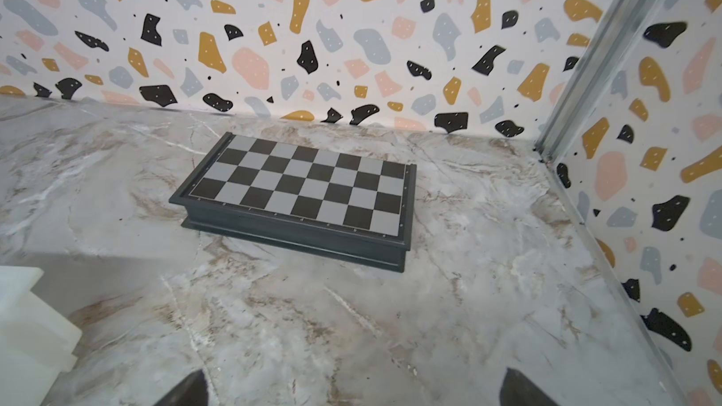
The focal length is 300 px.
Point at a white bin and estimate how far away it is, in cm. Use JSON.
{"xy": [5, 341], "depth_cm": 18.3}
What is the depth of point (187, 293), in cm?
28.0
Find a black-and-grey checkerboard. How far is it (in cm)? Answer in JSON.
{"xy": [306, 182], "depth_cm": 33.2}
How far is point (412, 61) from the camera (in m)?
0.439
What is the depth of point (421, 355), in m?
0.255
